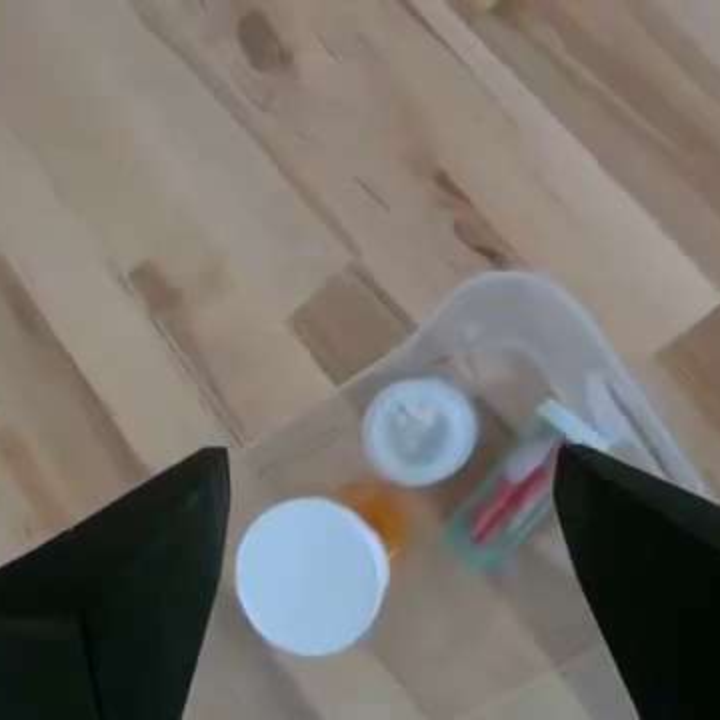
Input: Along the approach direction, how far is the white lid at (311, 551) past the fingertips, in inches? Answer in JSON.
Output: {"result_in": 2.1}
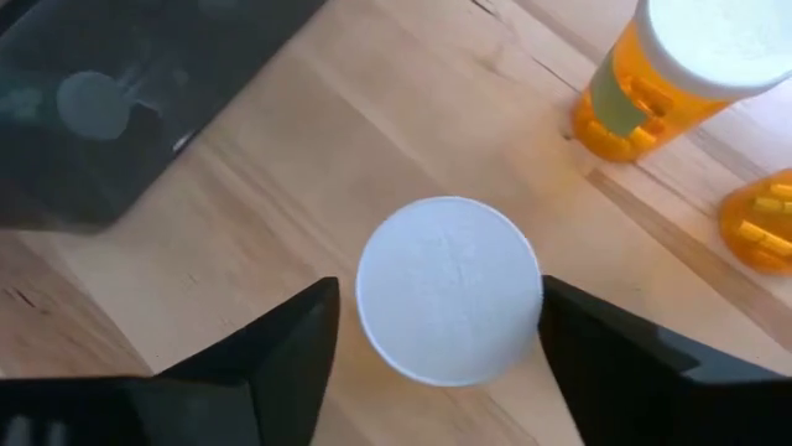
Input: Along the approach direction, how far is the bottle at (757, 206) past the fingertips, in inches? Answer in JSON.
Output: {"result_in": 1.7}
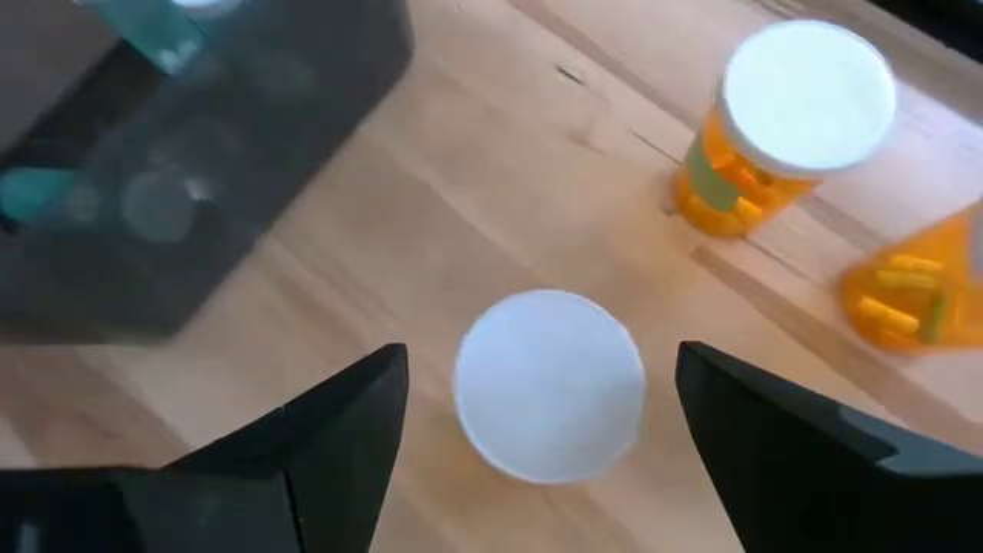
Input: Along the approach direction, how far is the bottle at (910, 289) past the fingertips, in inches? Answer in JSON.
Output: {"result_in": 1.9}
